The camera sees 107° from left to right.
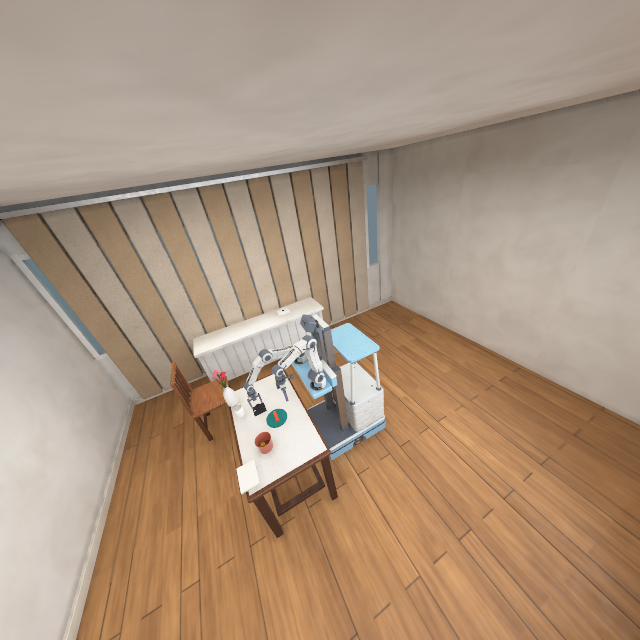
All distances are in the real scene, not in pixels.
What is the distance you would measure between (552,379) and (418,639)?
2808 mm

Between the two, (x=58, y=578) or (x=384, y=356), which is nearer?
(x=58, y=578)

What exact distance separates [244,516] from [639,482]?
10.673 ft

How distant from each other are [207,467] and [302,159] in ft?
11.81

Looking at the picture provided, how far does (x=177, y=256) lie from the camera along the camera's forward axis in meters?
2.91

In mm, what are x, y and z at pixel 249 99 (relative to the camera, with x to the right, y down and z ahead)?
(-168, -524, 563)

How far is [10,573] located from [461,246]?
16.091 ft

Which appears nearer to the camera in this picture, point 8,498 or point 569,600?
point 569,600

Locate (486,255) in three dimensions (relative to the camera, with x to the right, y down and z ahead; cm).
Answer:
(207.5, -80.4, 295.3)

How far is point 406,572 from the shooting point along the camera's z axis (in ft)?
5.46

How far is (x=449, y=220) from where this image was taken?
10.576 ft

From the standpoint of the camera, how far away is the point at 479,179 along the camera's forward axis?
8.949 ft

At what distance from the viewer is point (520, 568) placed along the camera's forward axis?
5.264ft

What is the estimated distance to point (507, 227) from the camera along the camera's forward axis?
2.65 meters

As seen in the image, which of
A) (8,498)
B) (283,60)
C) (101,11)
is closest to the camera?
(101,11)

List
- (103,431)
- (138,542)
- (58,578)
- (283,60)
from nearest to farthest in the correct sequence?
1. (283,60)
2. (58,578)
3. (138,542)
4. (103,431)

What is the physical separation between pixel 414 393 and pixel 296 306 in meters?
2.08

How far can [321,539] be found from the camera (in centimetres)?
188.2

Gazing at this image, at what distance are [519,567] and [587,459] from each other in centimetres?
118.6

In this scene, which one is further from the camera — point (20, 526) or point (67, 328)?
point (67, 328)

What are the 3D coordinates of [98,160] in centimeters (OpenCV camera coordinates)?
(-88.4, -63.6, 94.5)

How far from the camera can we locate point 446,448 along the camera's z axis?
2323mm

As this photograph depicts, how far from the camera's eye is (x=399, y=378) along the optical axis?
3.15 m
